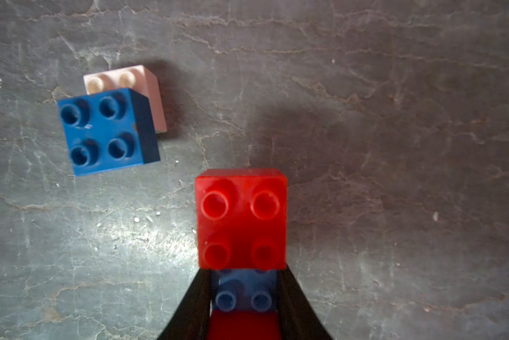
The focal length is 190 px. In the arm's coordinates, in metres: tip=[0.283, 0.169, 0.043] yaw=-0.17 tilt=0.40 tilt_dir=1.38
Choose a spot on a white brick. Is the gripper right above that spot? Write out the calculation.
White brick: pixel (150, 88)
Where the gripper would land: (240, 275)
Gap right in the image ≈ -0.050 m
Gap up in the image ≈ 0.090 m
Image right, in the arm's axes = (cos(yaw), sin(yaw)) = (cos(-0.17), sin(-0.17)) = (0.986, -0.169)
Image up, in the arm's axes = (-sin(yaw), cos(yaw)) = (0.169, 0.986)
Move = gap right · image right + gap up · image up = -0.050 · (0.986, -0.169) + 0.090 · (0.169, 0.986) = (-0.034, 0.097) m
Goal = tip + move = (0.283, 0.169) + (-0.034, 0.097) = (0.249, 0.266) m
Length of the move = √((-0.034)² + 0.097²) = 0.103 m
Lined up (within 0.02 m)? 0.103 ≥ 0.02, so no
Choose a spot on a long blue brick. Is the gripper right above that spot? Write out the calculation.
Long blue brick: pixel (244, 294)
Where the gripper would land: (240, 275)
Gap right in the image ≈ 0.002 m
Gap up in the image ≈ 0.001 m
Image right, in the arm's axes = (cos(yaw), sin(yaw)) = (cos(-0.17), sin(-0.17)) = (0.986, -0.169)
Image up, in the arm's axes = (-sin(yaw), cos(yaw)) = (0.169, 0.986)
Move = gap right · image right + gap up · image up = 0.002 · (0.986, -0.169) + 0.001 · (0.169, 0.986) = (0.002, 0.001) m
Goal = tip + move = (0.283, 0.169) + (0.002, 0.001) = (0.285, 0.170) m
Length of the move = √(0.002² + 0.001²) = 0.002 m
Lined up (within 0.02 m)? 0.002 < 0.02, so yes
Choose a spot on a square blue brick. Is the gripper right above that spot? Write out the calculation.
Square blue brick: pixel (107, 133)
Where the gripper would land: (240, 275)
Gap right in the image ≈ -0.059 m
Gap up in the image ≈ 0.065 m
Image right, in the arm's axes = (cos(yaw), sin(yaw)) = (cos(-0.17), sin(-0.17)) = (0.986, -0.169)
Image up, in the arm's axes = (-sin(yaw), cos(yaw)) = (0.169, 0.986)
Move = gap right · image right + gap up · image up = -0.059 · (0.986, -0.169) + 0.065 · (0.169, 0.986) = (-0.047, 0.074) m
Goal = tip + move = (0.283, 0.169) + (-0.047, 0.074) = (0.236, 0.243) m
Length of the move = √((-0.047)² + 0.074²) = 0.088 m
Lined up (within 0.02 m)? 0.088 ≥ 0.02, so no
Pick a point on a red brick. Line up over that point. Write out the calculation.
Red brick: pixel (241, 218)
Where the gripper would land: (240, 275)
Gap right in the image ≈ 0.000 m
Gap up in the image ≈ 0.036 m
Image right, in the arm's axes = (cos(yaw), sin(yaw)) = (cos(-0.17), sin(-0.17)) = (0.986, -0.169)
Image up, in the arm's axes = (-sin(yaw), cos(yaw)) = (0.169, 0.986)
Move = gap right · image right + gap up · image up = 0.000 · (0.986, -0.169) + 0.036 · (0.169, 0.986) = (0.006, 0.035) m
Goal = tip + move = (0.283, 0.169) + (0.006, 0.035) = (0.289, 0.204) m
Length of the move = √(0.006² + 0.035²) = 0.036 m
Lined up before the move (within 0.02 m)? 0.036 ≥ 0.02, so no
